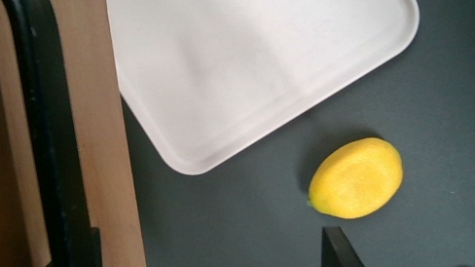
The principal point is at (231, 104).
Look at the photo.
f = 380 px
Using a camera-centered coordinate system with x right, y down, z forward, where is the yellow lemon, in cm? -> 10.4, 6.2, 30.9
